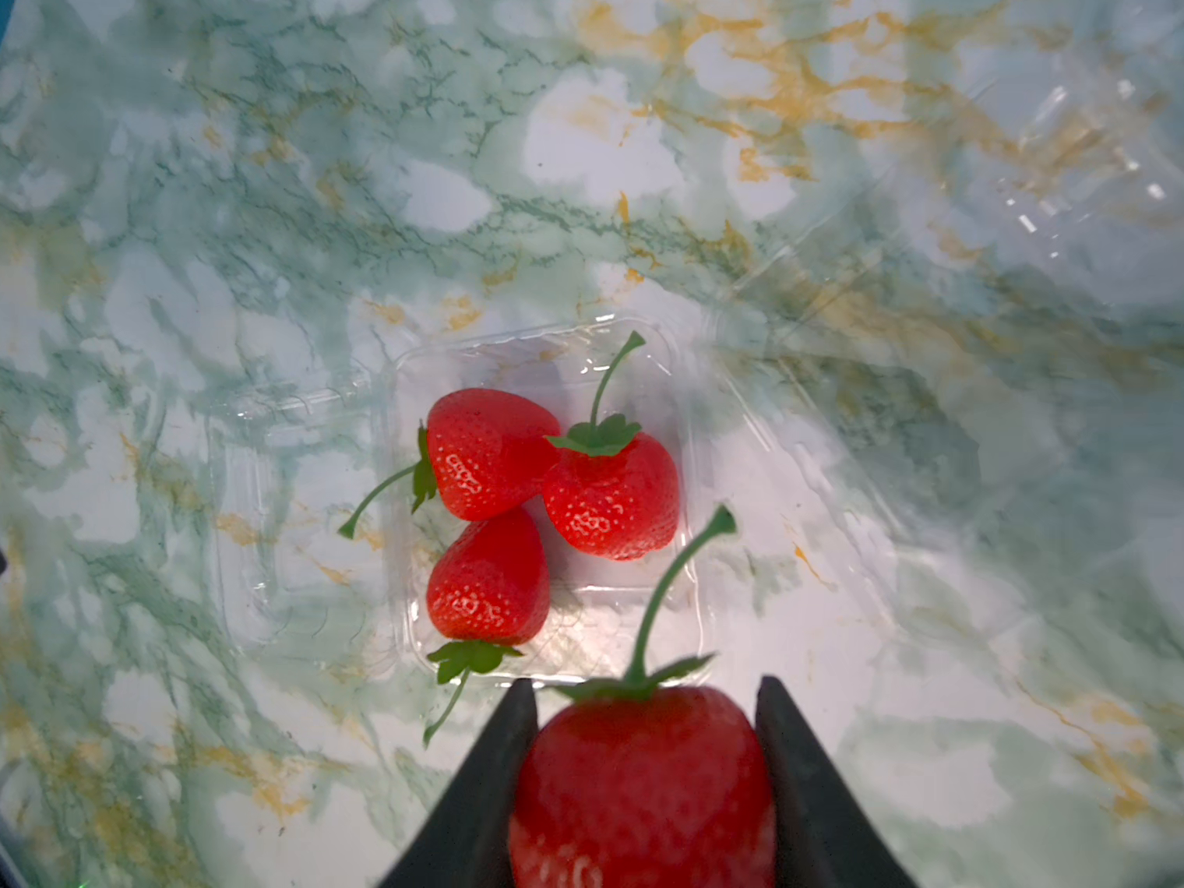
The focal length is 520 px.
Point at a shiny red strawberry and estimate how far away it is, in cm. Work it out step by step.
Pixel: (488, 581)
Opposite edges: (433, 625), (541, 627)
Span in pixels = √((541 - 433)² + (627 - 625)²) = 108 px
True span ≈ 3.4 cm
Distance from the camera = focal length × true span / span in pixels = 520 × 3.4 / 108 = 16.4 cm
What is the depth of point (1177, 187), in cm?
13.6
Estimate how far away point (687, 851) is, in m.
0.061
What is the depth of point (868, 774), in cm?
15.7
